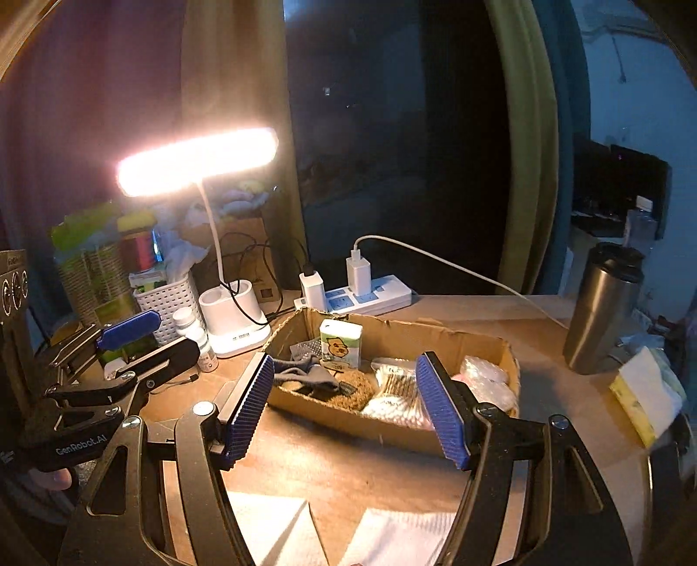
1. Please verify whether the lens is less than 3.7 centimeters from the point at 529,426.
No
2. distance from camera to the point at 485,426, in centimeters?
6.5
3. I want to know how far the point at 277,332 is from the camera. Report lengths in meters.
0.309
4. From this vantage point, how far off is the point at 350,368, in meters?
0.316
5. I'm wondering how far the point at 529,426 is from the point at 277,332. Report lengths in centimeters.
28.3
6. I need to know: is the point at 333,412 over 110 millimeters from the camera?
Yes
